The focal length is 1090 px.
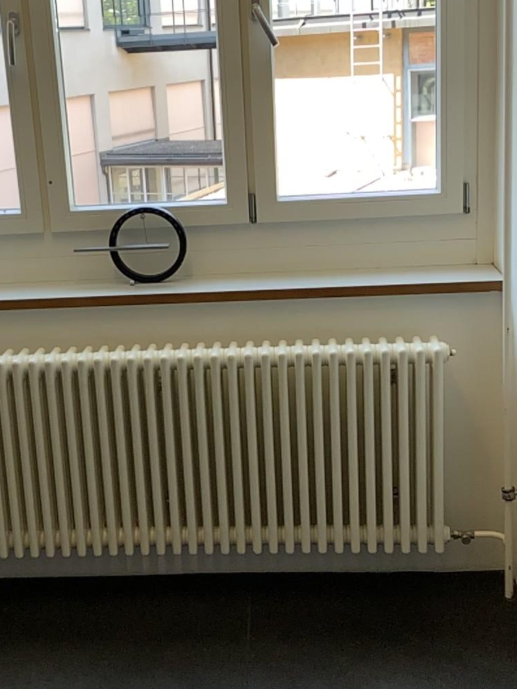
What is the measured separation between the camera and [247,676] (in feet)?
9.09

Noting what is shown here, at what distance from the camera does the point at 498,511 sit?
319cm

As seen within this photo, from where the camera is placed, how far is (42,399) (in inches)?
119

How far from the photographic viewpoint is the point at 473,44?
9.84ft

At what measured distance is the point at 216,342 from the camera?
10.2ft

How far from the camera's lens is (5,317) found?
10.3 ft

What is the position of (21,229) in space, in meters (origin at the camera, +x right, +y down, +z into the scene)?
(-0.71, -0.34, 3.23)

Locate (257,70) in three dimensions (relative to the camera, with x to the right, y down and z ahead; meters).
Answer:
(0.00, -0.77, 3.05)

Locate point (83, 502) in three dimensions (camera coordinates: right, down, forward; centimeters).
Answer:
(-50, 45, 311)

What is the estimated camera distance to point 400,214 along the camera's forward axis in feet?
10.5

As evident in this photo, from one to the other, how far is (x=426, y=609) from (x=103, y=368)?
1108mm

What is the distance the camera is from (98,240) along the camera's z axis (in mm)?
3224

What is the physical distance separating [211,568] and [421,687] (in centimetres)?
79

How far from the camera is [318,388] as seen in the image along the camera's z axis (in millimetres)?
3003

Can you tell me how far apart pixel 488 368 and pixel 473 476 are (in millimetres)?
327
